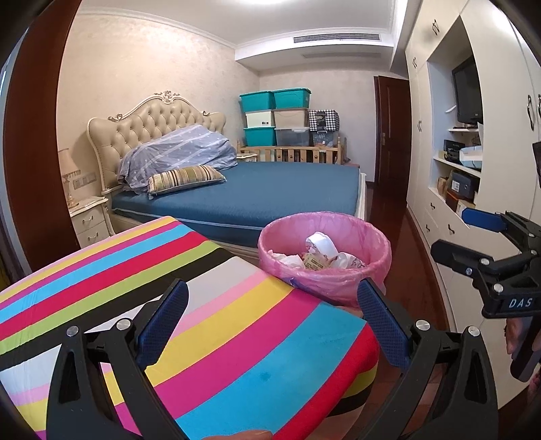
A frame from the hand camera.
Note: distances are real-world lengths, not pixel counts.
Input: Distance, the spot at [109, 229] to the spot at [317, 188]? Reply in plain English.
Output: Best guess: 1.66 metres.
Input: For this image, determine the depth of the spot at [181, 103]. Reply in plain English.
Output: Close to 2.10 metres.
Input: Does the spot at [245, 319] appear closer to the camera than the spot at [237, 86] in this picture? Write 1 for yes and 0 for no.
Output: 1
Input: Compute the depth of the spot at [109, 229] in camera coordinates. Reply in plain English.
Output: It's 1.36 metres away.
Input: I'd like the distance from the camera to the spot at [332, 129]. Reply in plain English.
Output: About 2.80 metres from the camera.
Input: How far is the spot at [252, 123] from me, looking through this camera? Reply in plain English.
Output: Approximately 3.33 metres.
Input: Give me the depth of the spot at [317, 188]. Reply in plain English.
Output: Depth: 1.23 metres.
